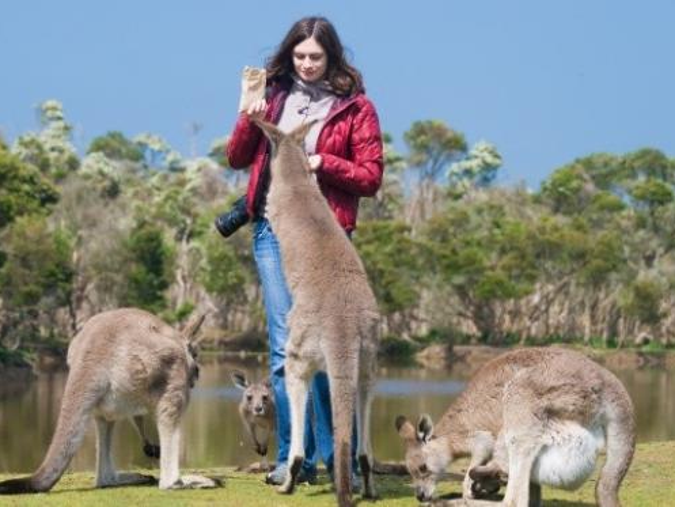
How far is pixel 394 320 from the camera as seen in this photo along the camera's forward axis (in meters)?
65.7

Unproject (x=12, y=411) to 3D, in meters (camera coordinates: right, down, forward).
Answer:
(-7.25, 3.52, 29.84)

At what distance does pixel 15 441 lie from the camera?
22.6m

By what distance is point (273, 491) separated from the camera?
7870 mm

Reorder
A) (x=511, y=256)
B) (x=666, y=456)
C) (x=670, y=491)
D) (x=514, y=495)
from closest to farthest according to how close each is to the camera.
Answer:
(x=514, y=495), (x=670, y=491), (x=666, y=456), (x=511, y=256)

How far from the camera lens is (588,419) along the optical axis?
6.96 meters

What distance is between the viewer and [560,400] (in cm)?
692

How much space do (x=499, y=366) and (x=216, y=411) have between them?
71.2ft

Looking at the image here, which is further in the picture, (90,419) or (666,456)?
(666,456)

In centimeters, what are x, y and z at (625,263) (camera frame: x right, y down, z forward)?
(1460, 48, 6700)

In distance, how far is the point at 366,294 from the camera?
761cm

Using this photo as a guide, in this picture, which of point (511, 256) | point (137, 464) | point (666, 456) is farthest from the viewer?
point (511, 256)

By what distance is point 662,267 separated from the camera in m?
67.3

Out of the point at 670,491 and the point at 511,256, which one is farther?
the point at 511,256

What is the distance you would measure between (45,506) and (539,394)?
2.71 metres

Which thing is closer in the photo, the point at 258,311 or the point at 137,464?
the point at 137,464

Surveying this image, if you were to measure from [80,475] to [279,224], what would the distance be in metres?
2.48

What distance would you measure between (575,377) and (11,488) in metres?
3.18

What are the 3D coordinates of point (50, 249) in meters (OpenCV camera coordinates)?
(-10.90, -0.16, 50.76)

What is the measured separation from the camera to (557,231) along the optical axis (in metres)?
63.6

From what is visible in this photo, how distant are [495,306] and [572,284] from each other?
4271 mm

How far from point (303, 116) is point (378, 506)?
2591mm

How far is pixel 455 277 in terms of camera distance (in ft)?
204
